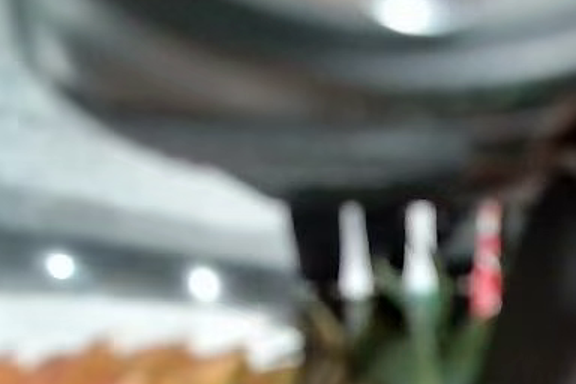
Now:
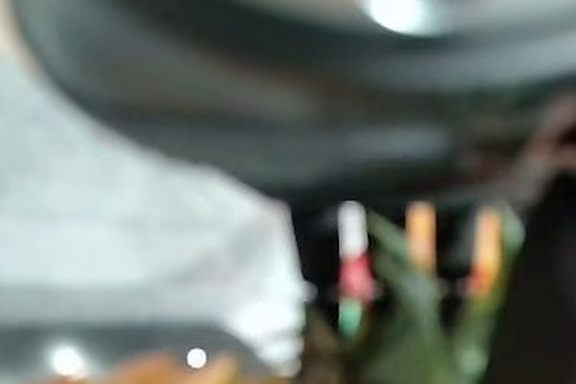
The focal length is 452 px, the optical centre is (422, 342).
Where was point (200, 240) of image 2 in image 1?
hidden
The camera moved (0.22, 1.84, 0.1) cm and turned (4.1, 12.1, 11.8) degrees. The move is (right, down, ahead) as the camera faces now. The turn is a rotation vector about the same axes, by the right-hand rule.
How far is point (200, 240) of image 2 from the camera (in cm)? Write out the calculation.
In image 1: hidden, so can't triangulate
Estimated depth ≈ 63.4 cm
